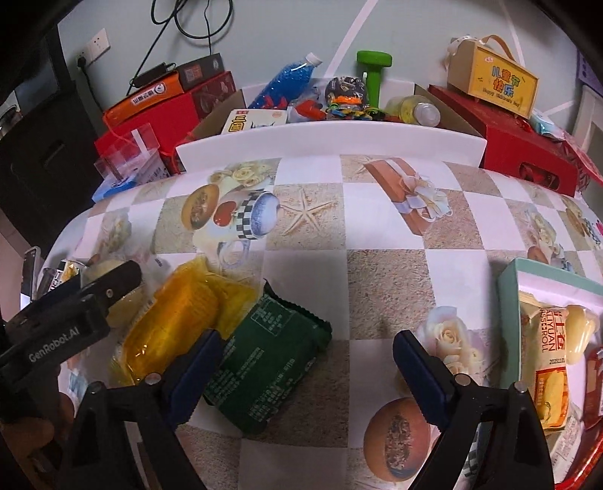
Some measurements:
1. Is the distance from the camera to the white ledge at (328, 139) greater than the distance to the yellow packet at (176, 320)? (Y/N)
Y
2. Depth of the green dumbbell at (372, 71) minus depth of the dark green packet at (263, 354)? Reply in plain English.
Seen from the camera, the green dumbbell at (372, 71) lies further off than the dark green packet at (263, 354) by about 22.5 cm.
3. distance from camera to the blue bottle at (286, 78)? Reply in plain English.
The blue bottle at (286, 78) sits 34.3 cm from the camera.
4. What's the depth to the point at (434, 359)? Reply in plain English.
The depth of the point at (434, 359) is 8.1 cm.
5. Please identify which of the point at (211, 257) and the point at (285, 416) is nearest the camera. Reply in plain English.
Looking at the point at (211, 257) and the point at (285, 416), the camera sits closer to the point at (285, 416).
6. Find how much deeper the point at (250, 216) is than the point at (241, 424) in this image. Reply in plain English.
The front-to-back separation from the point at (241, 424) back to the point at (250, 216) is 9.8 cm.
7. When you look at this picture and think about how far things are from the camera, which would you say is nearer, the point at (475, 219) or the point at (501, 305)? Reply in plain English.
Between the point at (475, 219) and the point at (501, 305), the one that comes first in depth is the point at (501, 305).
